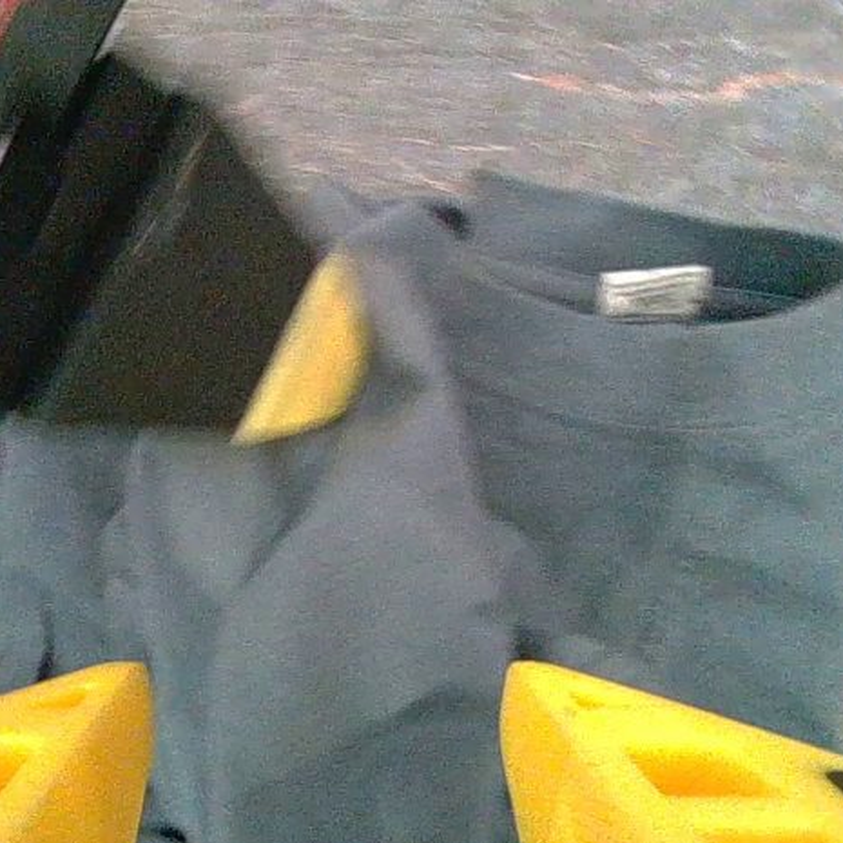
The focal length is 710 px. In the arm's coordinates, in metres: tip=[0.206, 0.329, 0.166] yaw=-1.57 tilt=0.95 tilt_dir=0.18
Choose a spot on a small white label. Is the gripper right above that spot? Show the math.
Small white label: at (653, 290)
Where the gripper would land: (441, 750)
Error right in the picture ≈ 0.074 m
Error up in the picture ≈ 0.112 m
Picture right, in the arm's axes = (cos(yaw), sin(yaw)) = (cos(-1.57), sin(-1.57)) = (0.001, -1.000)
Picture up, in the arm's axes = (-sin(yaw), cos(yaw)) = (1.000, 0.001)
Move = error right * picture right + error up * picture up = 0.074 * (0.001, -1.000) + 0.112 * (1.000, 0.001) = (0.112, -0.074) m
New position = tip + move = (0.206, 0.329) + (0.112, -0.074) = (0.318, 0.255) m
Distance to move = sqrt(0.112^2 + (-0.074)^2) = 0.134 m
Lined up (within 0.02 m)? 0.134 >= 0.02, so no
